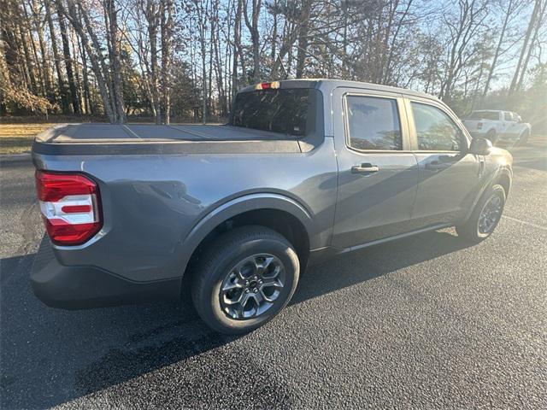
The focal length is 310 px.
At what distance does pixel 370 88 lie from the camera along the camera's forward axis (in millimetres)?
2758

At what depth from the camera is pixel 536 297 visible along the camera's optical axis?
2914mm

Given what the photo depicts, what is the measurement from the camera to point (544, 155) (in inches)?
529

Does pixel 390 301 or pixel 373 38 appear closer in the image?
pixel 390 301

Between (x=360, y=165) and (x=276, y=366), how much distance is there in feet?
5.35

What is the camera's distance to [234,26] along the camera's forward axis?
11844 mm

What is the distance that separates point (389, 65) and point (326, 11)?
16.2ft

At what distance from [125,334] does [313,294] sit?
1.57 m

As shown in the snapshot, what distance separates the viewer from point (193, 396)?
1.80 m

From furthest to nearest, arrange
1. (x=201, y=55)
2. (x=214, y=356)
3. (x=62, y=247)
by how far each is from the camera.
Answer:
(x=201, y=55) → (x=214, y=356) → (x=62, y=247)

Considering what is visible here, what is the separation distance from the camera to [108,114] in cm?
1174

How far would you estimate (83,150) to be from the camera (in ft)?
5.28

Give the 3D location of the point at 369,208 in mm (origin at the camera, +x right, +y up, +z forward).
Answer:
(843, -34, 2707)

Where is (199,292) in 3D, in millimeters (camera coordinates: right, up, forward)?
(-500, -593, 2090)

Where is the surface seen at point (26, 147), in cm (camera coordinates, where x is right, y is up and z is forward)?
(-758, 177, 945)

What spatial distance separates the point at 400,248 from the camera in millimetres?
3873

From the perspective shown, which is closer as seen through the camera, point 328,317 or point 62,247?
point 62,247

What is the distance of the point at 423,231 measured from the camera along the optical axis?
3.38 m

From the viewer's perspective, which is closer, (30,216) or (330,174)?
(330,174)

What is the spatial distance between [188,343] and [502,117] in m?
19.5

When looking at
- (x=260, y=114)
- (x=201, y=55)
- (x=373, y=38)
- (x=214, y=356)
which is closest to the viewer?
(x=214, y=356)

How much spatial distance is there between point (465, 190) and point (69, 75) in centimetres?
2872

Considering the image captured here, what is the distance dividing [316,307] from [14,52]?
2190 cm
